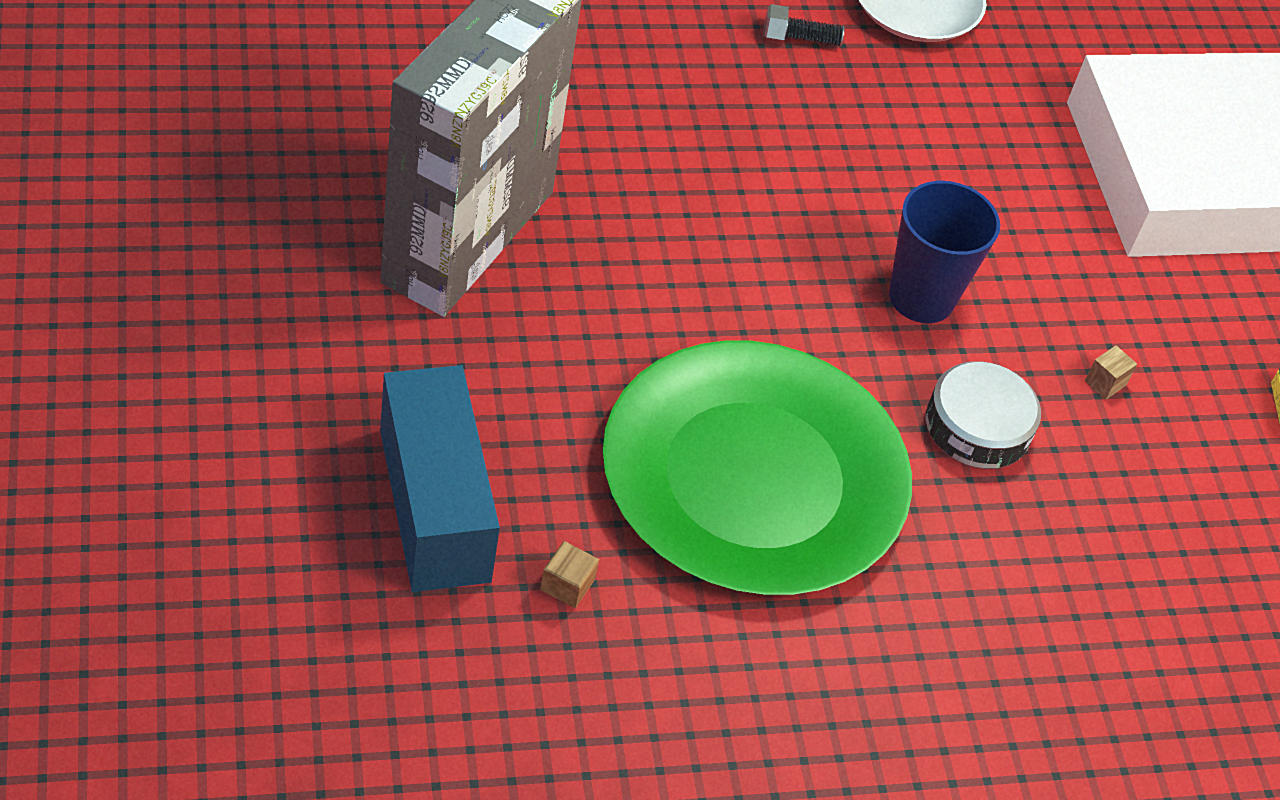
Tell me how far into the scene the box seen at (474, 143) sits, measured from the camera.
The distance from the camera to the box seen at (474, 143) comes out to 5.0 ft.
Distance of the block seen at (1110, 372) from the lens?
Measured from the camera, the block seen at (1110, 372) is 5.5 ft away.
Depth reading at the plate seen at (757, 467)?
The camera depth at the plate seen at (757, 467) is 5.3 ft.
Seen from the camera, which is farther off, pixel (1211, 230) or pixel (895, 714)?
When pixel (1211, 230) and pixel (895, 714) are compared by camera distance, the farther is pixel (1211, 230).
